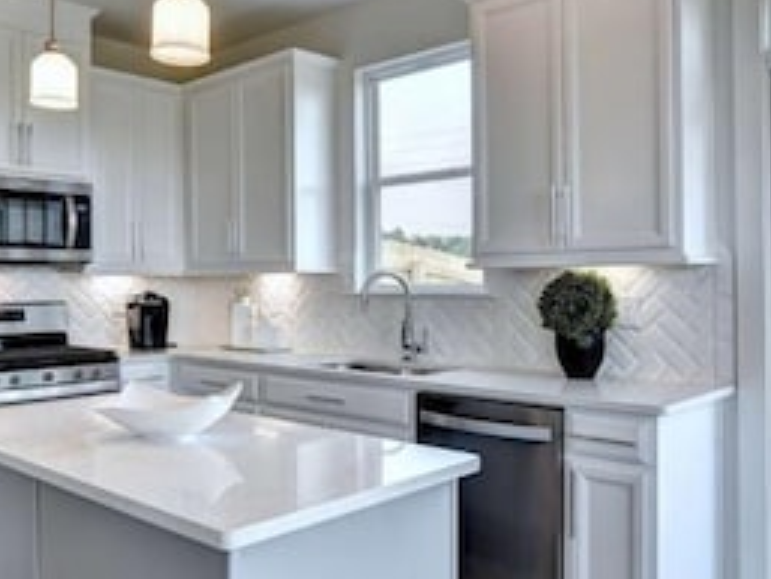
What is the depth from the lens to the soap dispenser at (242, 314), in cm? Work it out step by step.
Edge pixels: (245, 287), (240, 349)
Physical size across the line of sight ~ 37.0 cm
Size in the image = sqrt((245 - 240)**2 + (349 - 287)**2) = 62 px
Focal length ~ 820 px
Distance from the camera = focal length * physical size / size in the image = 820 * 37.0 / 62 = 489.4 cm
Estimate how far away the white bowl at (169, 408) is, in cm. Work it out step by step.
Edge pixels: (96, 409), (236, 405)
Physical size across the line of sight ~ 35.1 cm
Size in the image = sqrt((236 - 96)**2 + (409 - 405)**2) = 140 px
Distance from the camera = focal length * physical size / size in the image = 820 * 35.1 / 140 = 205.6 cm
